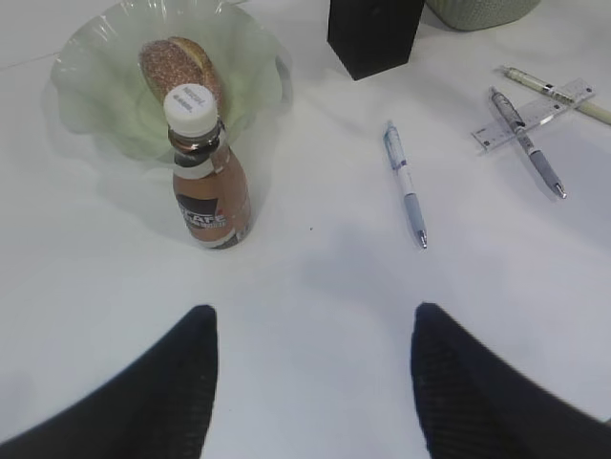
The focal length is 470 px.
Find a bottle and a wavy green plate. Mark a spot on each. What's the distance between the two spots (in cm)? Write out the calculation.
Bottle: pixel (211, 186), depth ≈ 34.3 cm
Wavy green plate: pixel (107, 100), depth ≈ 48.5 cm
Difference across the image ≈ 16.5 cm
Depth difference = 48.5 − 34.3 = 14.2 cm
Distance = √(difference across the image² + depth difference²) = √(16.5² + 14.2²) = 21.8 cm
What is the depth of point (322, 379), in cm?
37.4
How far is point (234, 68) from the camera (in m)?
0.518
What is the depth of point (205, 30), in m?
0.512
